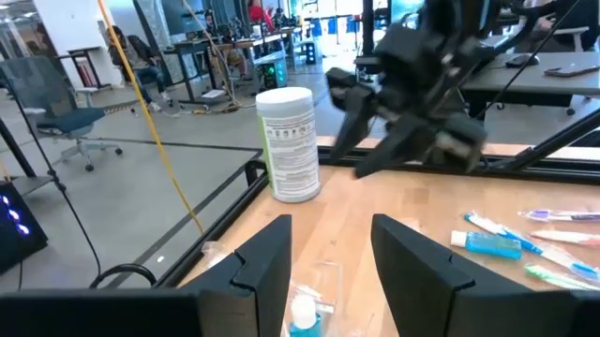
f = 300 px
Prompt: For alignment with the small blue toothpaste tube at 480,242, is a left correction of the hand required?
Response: Nope.

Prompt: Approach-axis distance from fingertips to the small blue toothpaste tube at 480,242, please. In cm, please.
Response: That'd be 28.7 cm.

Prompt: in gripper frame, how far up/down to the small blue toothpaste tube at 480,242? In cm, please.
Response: The gripper should go 19.6 cm down.

